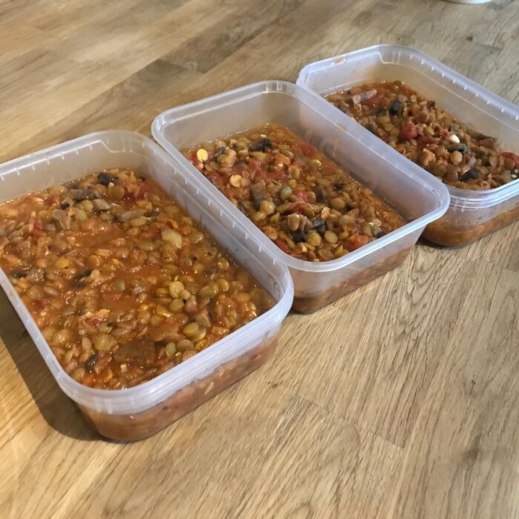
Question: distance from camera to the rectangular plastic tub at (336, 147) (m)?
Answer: Approximately 0.604 m.

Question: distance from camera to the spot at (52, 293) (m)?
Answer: Approximately 0.487 m.

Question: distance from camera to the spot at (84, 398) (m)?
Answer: Approximately 0.433 m.

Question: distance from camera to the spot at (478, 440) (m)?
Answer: Approximately 0.473 m.

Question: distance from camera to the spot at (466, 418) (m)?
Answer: Approximately 0.480 m.

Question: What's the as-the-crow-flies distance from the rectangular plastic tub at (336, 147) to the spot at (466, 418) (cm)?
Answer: About 21.0 cm, straight-line.

